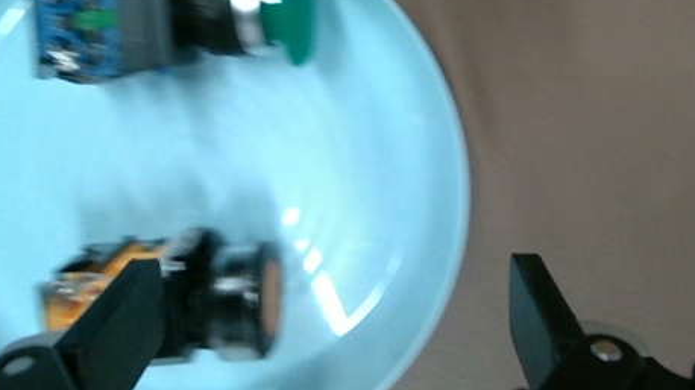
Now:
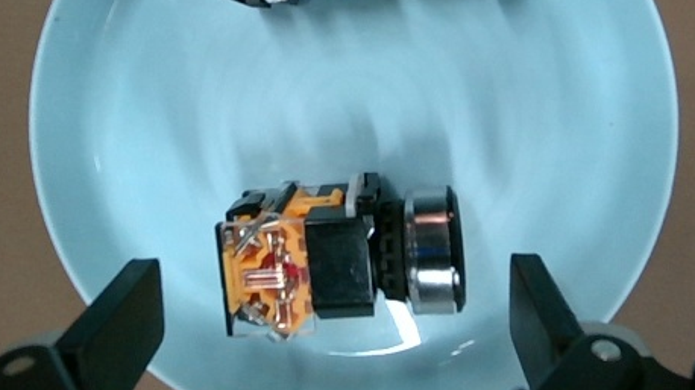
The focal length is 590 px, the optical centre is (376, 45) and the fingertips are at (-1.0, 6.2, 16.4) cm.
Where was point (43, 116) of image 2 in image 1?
out of view
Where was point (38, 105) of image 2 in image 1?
out of view
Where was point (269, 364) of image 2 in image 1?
out of view
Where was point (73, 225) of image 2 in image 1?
out of view
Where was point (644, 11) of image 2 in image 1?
[435, 84]
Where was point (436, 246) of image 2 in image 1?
[244, 298]
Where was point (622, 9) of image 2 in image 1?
[421, 81]
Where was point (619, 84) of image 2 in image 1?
[423, 146]
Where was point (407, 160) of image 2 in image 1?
[237, 214]
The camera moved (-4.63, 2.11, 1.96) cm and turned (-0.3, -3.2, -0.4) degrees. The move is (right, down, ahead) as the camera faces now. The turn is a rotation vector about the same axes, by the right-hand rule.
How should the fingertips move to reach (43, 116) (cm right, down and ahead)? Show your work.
Same point in image 1: out of view, so can't triangulate
Estimated depth ≈ 16.8 cm
Right of the camera = (x − centre x) × depth / focal length = (43 − 376) × 16.8 / 590 = -9.5 cm
Down from the camera = (y − centre y) × depth / focal length = (116 − 45) × 16.8 / 590 = 2.0 cm
From the fingertips = (right, down, depth) − fingertips = (-9.5, 2.0, 16.8) − (-1.0, 6.2, 16.4) = (-8.5, -4.2, 0.4) cm
Between the fingers? no
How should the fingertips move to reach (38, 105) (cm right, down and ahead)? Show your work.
Same point in image 1: out of view, so can't triangulate
Estimated depth ≈ 16.7 cm
Right of the camera = (x − centre x) × depth / focal length = (38 − 376) × 16.7 / 590 = -9.6 cm
Down from the camera = (y − centre y) × depth / focal length = (105 − 45) × 16.7 / 590 = 1.7 cm
From the fingertips = (right, down, depth) − fingertips = (-9.6, 1.7, 16.7) − (-1.0, 6.2, 16.4) = (-8.6, -4.5, 0.3) cm
Between the fingers? no
